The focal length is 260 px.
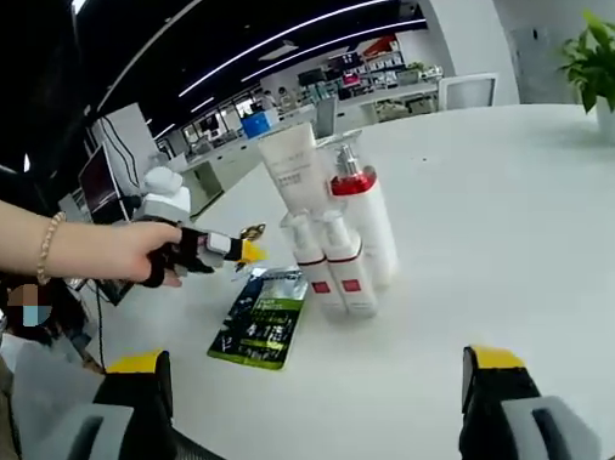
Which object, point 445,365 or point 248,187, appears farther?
point 248,187

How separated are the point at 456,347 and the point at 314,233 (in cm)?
15.8

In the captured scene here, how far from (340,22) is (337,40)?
46.8 centimetres

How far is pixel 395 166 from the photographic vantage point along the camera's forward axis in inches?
21.41

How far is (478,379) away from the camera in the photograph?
64 mm

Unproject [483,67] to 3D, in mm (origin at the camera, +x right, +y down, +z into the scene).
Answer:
(1695, -1631, 1677)

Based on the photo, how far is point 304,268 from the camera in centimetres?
22.6

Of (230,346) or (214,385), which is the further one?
(230,346)

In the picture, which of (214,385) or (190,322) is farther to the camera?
(190,322)

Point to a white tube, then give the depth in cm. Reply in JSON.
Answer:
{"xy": [295, 165], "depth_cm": 23.2}

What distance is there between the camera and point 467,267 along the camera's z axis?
238 millimetres

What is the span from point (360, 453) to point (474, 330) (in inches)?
5.55

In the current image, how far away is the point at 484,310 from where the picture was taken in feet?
0.616

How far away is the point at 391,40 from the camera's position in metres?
4.226

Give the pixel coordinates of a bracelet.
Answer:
[44, 254]

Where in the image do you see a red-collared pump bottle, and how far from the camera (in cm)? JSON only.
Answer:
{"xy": [361, 222], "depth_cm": 22.6}

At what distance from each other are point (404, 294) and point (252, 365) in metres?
0.179

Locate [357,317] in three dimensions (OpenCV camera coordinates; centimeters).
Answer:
(5.2, 9.0, 24.8)

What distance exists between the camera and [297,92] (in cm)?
507.8

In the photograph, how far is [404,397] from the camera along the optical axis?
0.518 ft
